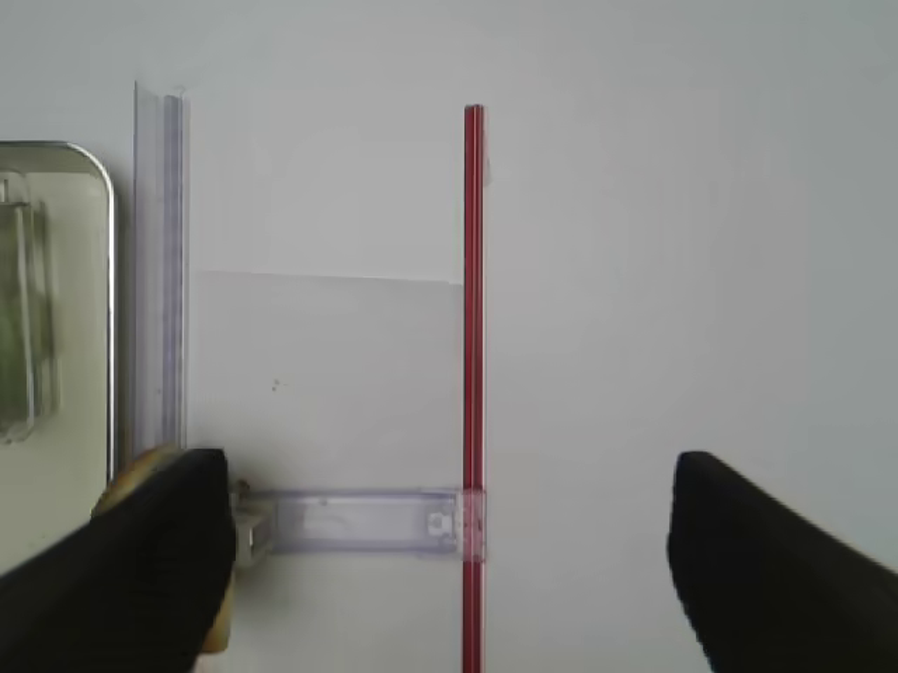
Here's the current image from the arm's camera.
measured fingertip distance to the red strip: 280 mm
